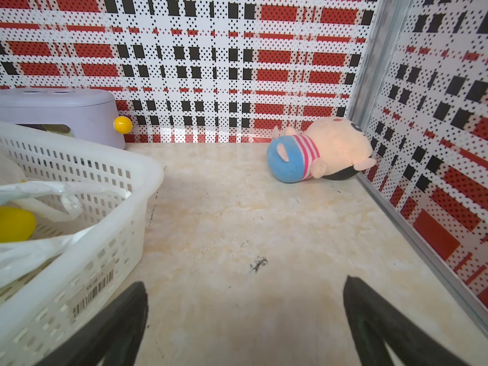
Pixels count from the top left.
**What distance along the pointing axis separates the jaws from the banana seen at 10,224, in millimetres?**
93 millimeters forward.

**What is the remaining forward travel for the fingers to reach the lilac box seen at 54,110, in millimetres?**
284 millimeters.

**In this image, is the pink plush seen at 320,149 less than 100 millimeters from the tips of the fingers?**
nope

**How far must the end effector travel sideways and vertically to aim directly at the lilac box seen at 54,110, in millimetres?**
It needs 317 millimeters to the left and 33 millimeters up.

**Determine whether the banana seen at 10,224 is positioned to the right of the gripper in the frame.**
nope

